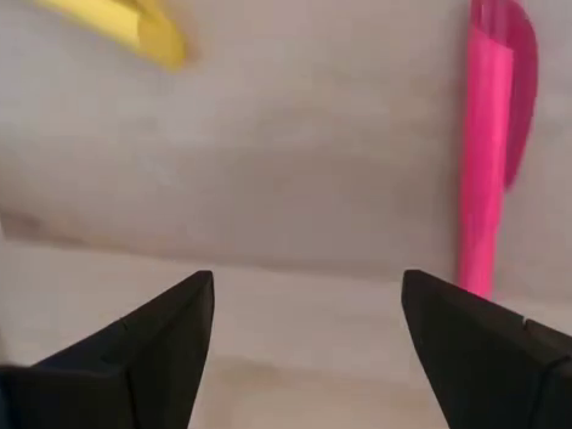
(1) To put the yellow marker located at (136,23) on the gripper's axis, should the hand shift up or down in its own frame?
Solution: up
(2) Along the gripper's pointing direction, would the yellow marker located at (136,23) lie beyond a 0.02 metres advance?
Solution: yes
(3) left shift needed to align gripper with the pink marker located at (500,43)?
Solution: no
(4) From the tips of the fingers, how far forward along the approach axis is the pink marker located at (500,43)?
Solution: 20 millimetres
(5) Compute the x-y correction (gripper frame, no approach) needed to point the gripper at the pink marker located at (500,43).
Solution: right 51 millimetres, then up 65 millimetres
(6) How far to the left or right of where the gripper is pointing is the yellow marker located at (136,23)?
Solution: left 54 millimetres
